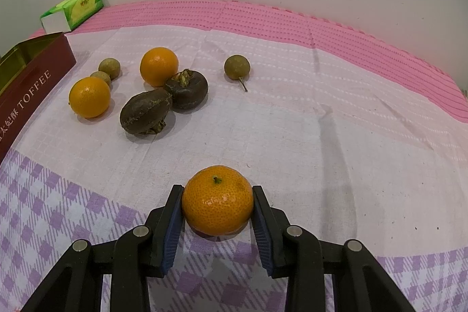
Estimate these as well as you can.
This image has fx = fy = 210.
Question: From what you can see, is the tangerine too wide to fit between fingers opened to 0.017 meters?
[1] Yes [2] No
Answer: [1] Yes

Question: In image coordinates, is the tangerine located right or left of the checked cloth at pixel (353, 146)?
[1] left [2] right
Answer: [1] left

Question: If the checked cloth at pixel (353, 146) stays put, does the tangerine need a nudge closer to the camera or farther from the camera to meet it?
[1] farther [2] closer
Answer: [1] farther

